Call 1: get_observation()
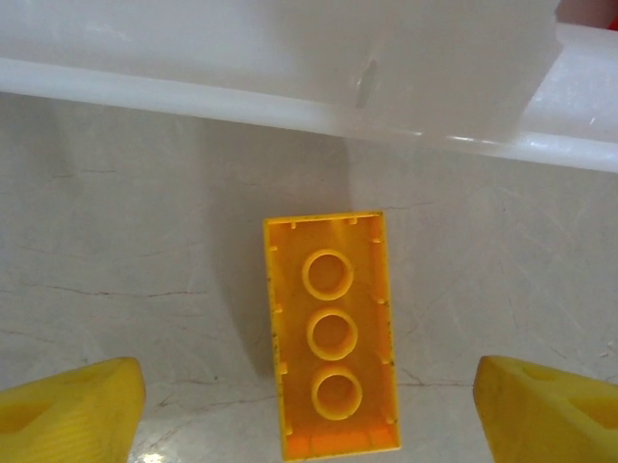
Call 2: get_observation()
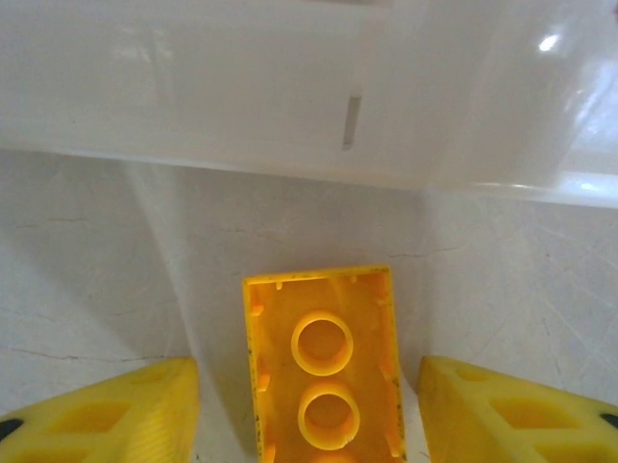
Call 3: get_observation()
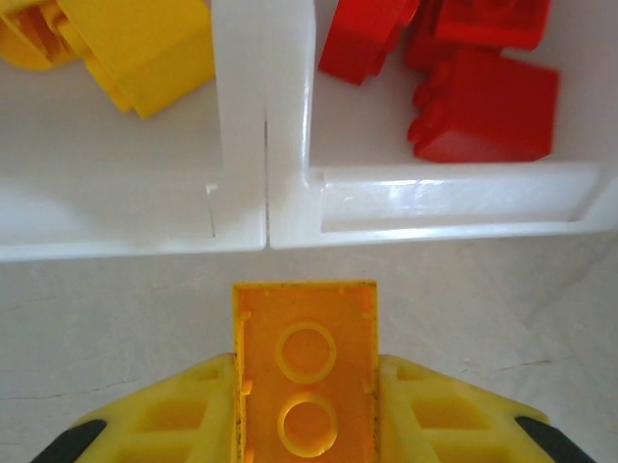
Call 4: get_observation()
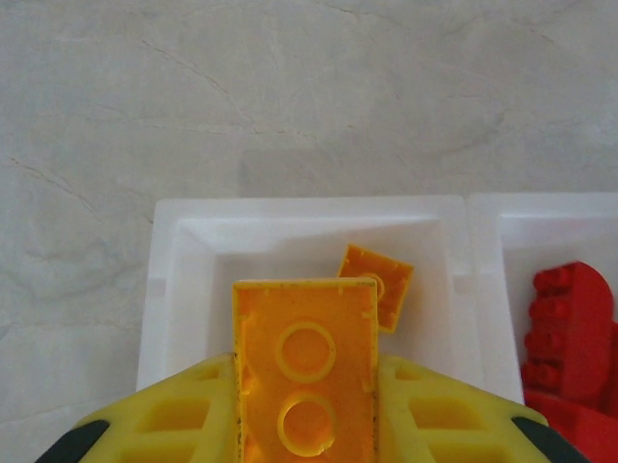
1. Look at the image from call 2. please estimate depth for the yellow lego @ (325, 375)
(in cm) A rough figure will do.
The depth is 8 cm.
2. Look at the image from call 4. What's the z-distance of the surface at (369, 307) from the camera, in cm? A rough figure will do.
It's about 8 cm away.
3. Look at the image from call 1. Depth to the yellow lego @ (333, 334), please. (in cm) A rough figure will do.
Maybe 10 cm.
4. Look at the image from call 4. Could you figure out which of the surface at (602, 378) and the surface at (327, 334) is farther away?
The surface at (602, 378), I'd say.
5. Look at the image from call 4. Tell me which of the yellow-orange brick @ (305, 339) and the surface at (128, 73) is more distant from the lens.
It would be the surface at (128, 73).
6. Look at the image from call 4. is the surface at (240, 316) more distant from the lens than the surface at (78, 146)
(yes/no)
No
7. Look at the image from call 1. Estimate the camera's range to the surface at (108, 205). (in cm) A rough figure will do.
Somewhere near 11 cm.
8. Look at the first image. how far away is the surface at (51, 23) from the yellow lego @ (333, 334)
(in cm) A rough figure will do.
Best guess: 10 cm.
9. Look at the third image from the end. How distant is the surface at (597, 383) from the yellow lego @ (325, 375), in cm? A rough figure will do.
Approximately 7 cm.
